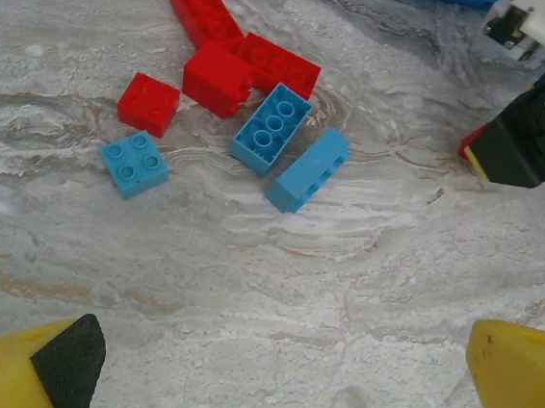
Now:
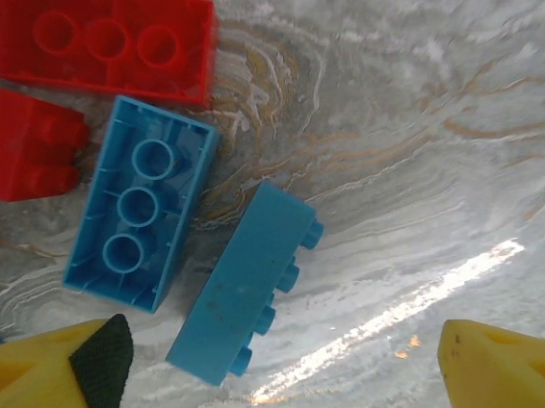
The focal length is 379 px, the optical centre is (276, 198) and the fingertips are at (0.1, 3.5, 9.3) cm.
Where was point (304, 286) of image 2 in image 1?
[326, 199]
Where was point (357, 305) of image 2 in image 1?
[350, 217]
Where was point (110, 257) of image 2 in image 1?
[256, 138]
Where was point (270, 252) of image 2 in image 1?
[330, 151]
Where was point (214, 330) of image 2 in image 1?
[301, 173]
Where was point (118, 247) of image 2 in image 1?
[259, 136]
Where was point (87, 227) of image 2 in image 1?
[251, 122]
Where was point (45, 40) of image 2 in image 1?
[255, 57]
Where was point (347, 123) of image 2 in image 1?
[356, 138]
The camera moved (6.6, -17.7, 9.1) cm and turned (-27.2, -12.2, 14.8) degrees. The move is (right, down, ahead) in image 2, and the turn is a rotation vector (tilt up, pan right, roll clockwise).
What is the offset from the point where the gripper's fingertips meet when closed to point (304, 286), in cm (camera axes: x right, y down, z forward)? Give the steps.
In image 1: (326, 199)
Lens distortion: small
Without the rotation = (326, 199) rotated by (27.2, 12.2, -14.8) degrees = (397, -28)
Disparity in y = -28 - 286 = -314 px
Pixels from centre = -28 - 198 = -226 px
Depth = (focal length × move down - pixels from centre × move ahead) / disparity = (379 × (-17.7) - (-226) × 9.1) / (-314) = (-6708.3 - (-2056.6)) / (-314) = -4651.7 / (-314) = 14.8 cm
Right of the camera = (x - centre x) × depth / focal length = (304 - 276) × 14.8 / 379 = 1.1 cm
Down from the camera = (y - centre y) × depth / focal length = (286 - 198) × 14.8 / 379 = 3.4 cm
Offset = (right, down, depth) - fingertips = (1.1, 3.4, 14.8) - (0.1, 3.5, 9.3) = (1.0, -0.1, 5.5) cm
Between the fingers? no
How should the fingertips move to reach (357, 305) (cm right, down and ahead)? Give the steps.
In image 1: (350, 217)
Lens distortion: small
Without the rotation = (350, 217) rotated by (27.2, 12.2, -14.8) degrees = (430, -15)
Disparity in y = -15 - 305 = -320 px
Pixels from centre = -15 - 198 = -213 px
Depth = (focal length × move down - pixels from centre × move ahead) / disparity = (379 × (-17.7) - (-213) × 9.1) / (-320) = (-6708.3 - (-1938.3)) / (-320) = -4770 / (-320) = 14.9 cm
Right of the camera = (x - centre x) × depth / focal length = (357 - 276) × 14.9 / 379 = 3.2 cm
Down from the camera = (y - centre y) × depth / focal length = (305 - 198) × 14.9 / 379 = 4.2 cm
Offset = (right, down, depth) - fingertips = (3.2, 4.2, 14.9) - (0.1, 3.5, 9.3) = (3.1, 0.7, 5.6) cm
Between the fingers? no
